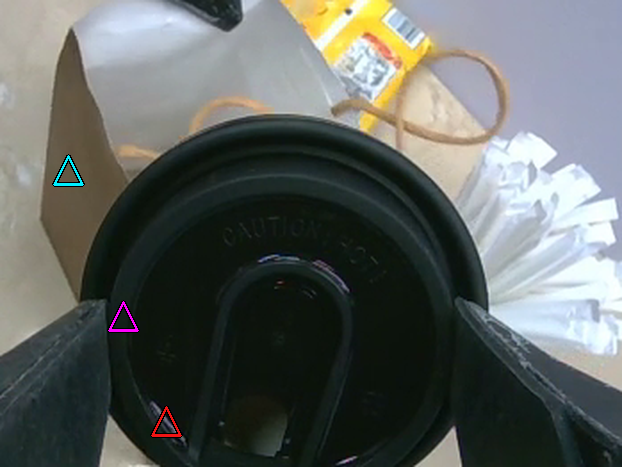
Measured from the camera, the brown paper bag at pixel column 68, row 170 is 39 centimetres away.
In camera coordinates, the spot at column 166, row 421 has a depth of 15 centimetres.
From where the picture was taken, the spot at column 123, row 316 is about 14 centimetres away.
